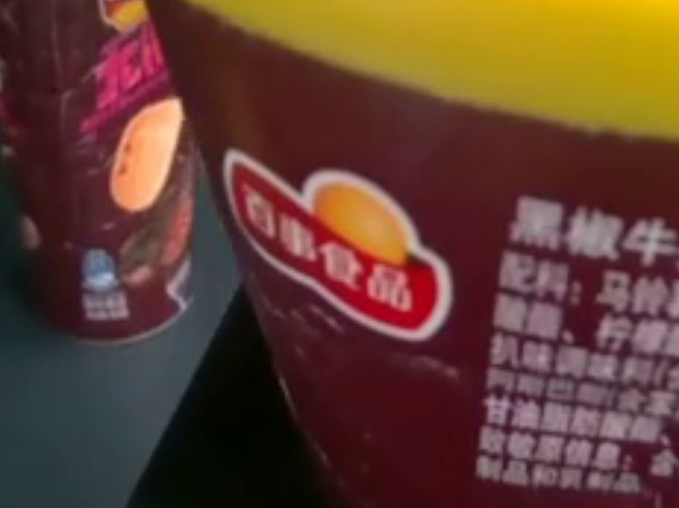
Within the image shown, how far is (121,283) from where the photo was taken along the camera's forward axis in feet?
1.248

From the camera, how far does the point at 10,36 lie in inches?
12.32

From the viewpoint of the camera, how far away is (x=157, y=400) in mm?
389

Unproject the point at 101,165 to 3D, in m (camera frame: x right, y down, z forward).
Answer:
(-0.082, -0.031, 0.345)

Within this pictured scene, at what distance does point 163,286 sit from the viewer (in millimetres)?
394

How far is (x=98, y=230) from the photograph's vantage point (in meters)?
0.361

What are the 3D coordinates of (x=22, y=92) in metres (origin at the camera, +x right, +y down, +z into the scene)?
(-0.103, -0.053, 0.324)

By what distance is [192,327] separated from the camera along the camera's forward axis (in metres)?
0.423

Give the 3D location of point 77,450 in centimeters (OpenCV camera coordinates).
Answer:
(-9.5, 7.2, 36.8)

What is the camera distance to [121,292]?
0.384m

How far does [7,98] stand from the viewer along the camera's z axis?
12.91 inches

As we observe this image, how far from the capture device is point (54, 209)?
354 mm
